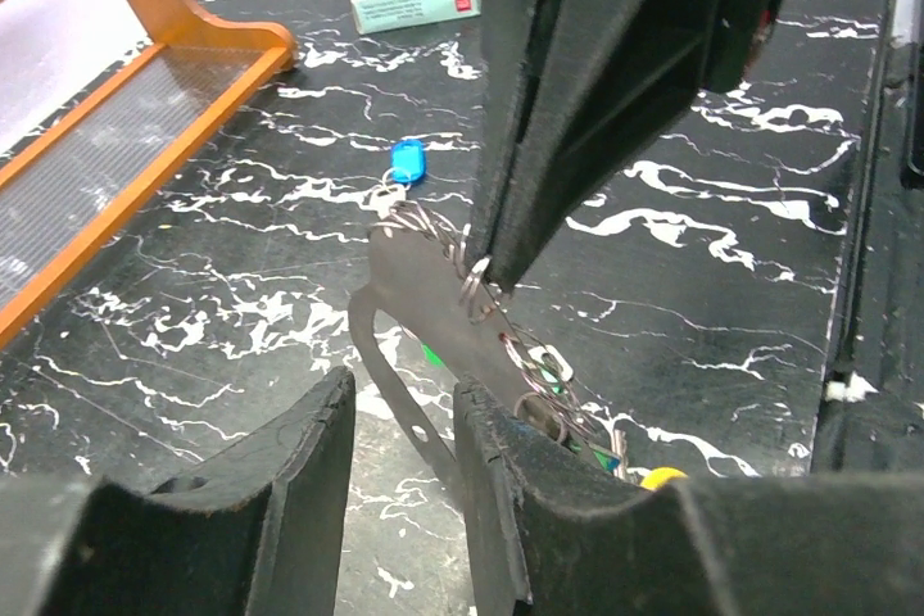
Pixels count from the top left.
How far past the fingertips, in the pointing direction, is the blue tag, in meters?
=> 0.245
